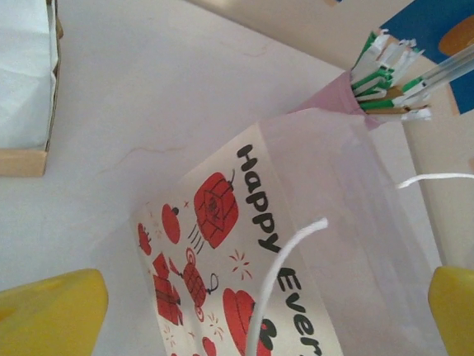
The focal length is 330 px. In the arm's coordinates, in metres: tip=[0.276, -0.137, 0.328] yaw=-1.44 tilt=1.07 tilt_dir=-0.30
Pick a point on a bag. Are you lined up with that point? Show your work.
Bag: pixel (237, 246)
Where the gripper would land if lowered vertically: (79, 316)
Offset right in the image ≈ 0.054 m
Offset up in the image ≈ 0.038 m
Image right, in the arm's axes = (cos(yaw), sin(yaw)) = (cos(-1.44), sin(-1.44)) = (0.130, -0.991)
Image up, in the arm's axes = (-sin(yaw), cos(yaw)) = (0.991, 0.130)
Move = offset right × image right + offset up × image up = 0.054 × (0.130, -0.991) + 0.038 × (0.991, 0.130) = (0.045, -0.049) m
New position = tip + move = (0.276, -0.137) + (0.045, -0.049) = (0.321, -0.186) m
Distance to move = √(0.045² + (-0.049)²) = 0.067 m
Lined up (within 0.02 m)? 0.067 ≥ 0.02, so no
